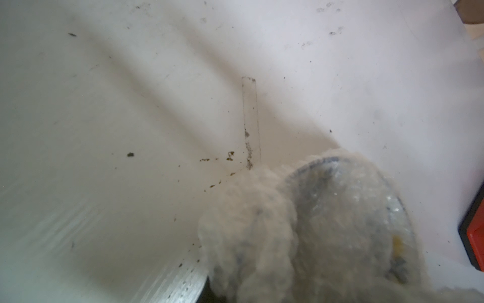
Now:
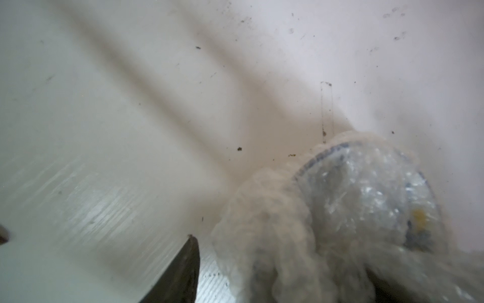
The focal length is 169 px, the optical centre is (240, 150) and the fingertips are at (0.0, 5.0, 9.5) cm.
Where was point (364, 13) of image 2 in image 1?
[294, 5]
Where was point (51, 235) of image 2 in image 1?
out of view
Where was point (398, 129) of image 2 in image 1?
[338, 127]
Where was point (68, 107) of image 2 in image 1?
out of view
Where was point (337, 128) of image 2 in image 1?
[264, 129]
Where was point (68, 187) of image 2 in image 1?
out of view
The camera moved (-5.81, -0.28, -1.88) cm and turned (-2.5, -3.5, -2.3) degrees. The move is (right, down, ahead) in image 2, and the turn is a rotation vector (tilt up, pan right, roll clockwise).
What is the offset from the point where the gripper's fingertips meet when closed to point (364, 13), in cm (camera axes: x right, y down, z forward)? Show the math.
Match in image 1: (294, 5)
Lens distortion: small
With the camera's turn undone = (294, 5) rotated by (2.5, 3.5, 2.3) degrees = (314, -9)
Shift in x = 314 - 364 = -50 px
Pixels from centre = 314 - 240 = 74 px
Depth = (focal length * move right - pixels from centre * move ahead) / shift = (169 * (-5.81) - 74 * (-1.88)) / (-50) = (-981.89 - (-139.12)) / (-50) = -842.77 / (-50) = 16.9 cm
Right of the camera ~ 12.4 cm
Down from the camera ~ -12.8 cm
From the fingertips = (right, down, depth) - fingertips = (12.4, -12.8, 16.9) - (0.0, 5.0, 9.5) = (12.4, -17.8, 7.4) cm
If I closed now, would that point be between the fingertips? no
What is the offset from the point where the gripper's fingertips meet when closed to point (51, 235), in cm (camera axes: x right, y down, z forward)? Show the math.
Match in image 1: out of view, so can't triangulate
Estimated depth ~ 8.9 cm
Right of the camera ~ -10.0 cm
Down from the camera ~ 4.2 cm
From the fingertips = (right, down, depth) - fingertips = (-10.0, 4.2, 8.9) - (0.0, 5.0, 9.5) = (-10.0, -0.8, -0.6) cm
If I closed now, would that point be between the fingertips? no
